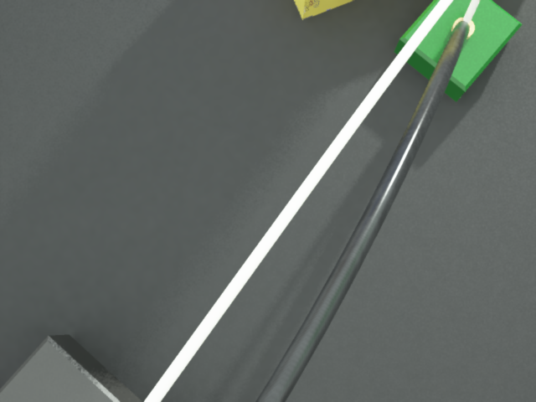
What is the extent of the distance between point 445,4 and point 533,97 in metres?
0.155

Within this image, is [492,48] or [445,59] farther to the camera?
[492,48]

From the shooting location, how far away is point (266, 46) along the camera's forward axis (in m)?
0.481

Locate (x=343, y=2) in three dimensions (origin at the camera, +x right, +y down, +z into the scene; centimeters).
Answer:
(4.9, -12.9, 48.1)

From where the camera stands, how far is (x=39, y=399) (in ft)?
1.309

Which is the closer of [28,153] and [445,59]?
[445,59]

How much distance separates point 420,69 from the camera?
1.545ft

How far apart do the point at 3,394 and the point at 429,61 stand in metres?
0.311

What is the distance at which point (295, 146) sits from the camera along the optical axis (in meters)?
0.470

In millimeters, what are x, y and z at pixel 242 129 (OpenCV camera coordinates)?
(-16, -45, 472)

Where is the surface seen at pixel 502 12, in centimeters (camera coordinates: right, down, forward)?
(14.5, -11.6, 45.7)

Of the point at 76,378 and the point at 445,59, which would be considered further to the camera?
the point at 76,378

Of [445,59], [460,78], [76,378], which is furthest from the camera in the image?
[460,78]

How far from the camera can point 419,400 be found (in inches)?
17.48

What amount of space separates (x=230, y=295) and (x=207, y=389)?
18.9cm

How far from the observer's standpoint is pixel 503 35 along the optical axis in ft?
1.492

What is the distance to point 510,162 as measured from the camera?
46.8 centimetres

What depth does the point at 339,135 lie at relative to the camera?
303mm

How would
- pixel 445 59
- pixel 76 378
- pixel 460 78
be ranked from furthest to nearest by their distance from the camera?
pixel 460 78 → pixel 76 378 → pixel 445 59

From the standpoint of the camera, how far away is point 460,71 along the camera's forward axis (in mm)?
451

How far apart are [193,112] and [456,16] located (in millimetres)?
175

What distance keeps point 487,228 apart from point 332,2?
0.173 m

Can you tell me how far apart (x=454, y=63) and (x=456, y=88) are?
0.085 m
